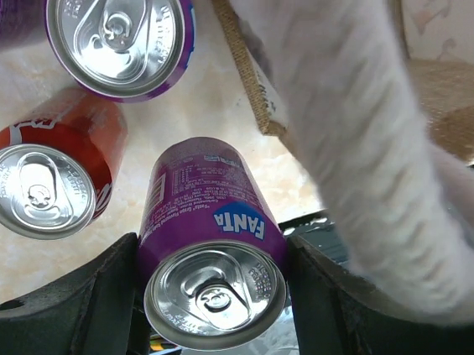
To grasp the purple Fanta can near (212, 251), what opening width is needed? 0.057 m.
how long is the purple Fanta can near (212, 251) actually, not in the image 0.108 m.
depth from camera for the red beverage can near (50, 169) 0.156 m.
